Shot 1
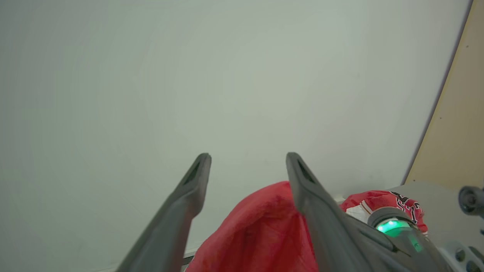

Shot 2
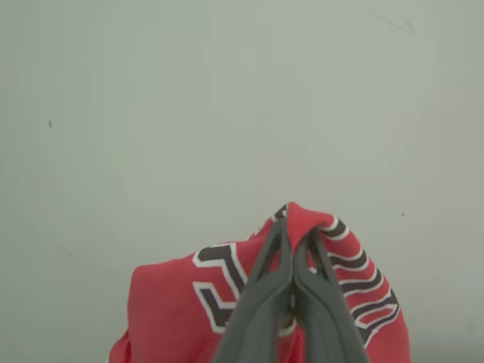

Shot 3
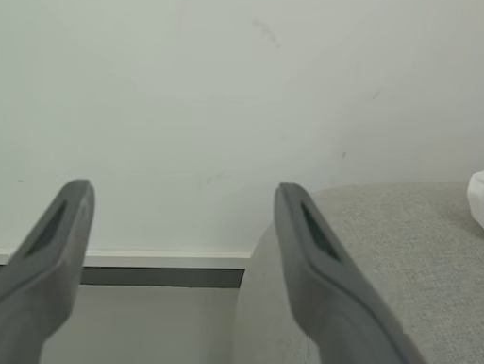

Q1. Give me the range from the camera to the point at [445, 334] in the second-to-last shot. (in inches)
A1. 25 inches.

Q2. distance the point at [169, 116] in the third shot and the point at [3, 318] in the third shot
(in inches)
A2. 22 inches.

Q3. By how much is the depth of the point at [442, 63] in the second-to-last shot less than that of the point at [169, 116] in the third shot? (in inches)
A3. 7 inches.

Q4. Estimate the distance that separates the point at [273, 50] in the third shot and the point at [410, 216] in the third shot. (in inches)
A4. 12 inches.

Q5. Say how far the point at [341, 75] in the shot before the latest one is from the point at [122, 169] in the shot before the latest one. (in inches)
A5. 12 inches.

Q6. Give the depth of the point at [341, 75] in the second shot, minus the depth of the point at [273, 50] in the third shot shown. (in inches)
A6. -6 inches.

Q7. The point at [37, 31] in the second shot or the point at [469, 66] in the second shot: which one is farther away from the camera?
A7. The point at [469, 66] in the second shot.

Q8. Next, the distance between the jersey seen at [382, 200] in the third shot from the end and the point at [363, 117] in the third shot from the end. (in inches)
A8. 23 inches.

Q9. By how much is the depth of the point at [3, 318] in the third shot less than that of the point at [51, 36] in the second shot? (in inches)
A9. 13 inches.

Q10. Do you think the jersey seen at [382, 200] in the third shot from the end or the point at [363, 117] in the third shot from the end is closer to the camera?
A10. The jersey seen at [382, 200] in the third shot from the end.

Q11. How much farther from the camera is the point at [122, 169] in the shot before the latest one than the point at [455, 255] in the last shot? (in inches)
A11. 4 inches.

